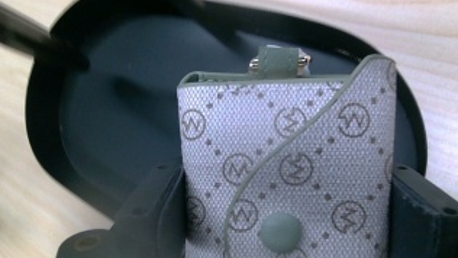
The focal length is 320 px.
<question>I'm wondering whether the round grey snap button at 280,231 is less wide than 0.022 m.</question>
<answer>yes</answer>
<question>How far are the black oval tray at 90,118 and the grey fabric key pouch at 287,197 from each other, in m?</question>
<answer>0.24</answer>
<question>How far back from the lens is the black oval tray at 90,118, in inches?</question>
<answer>10</answer>
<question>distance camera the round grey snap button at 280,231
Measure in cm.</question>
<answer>8</answer>
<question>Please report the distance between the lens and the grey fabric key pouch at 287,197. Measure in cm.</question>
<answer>8</answer>
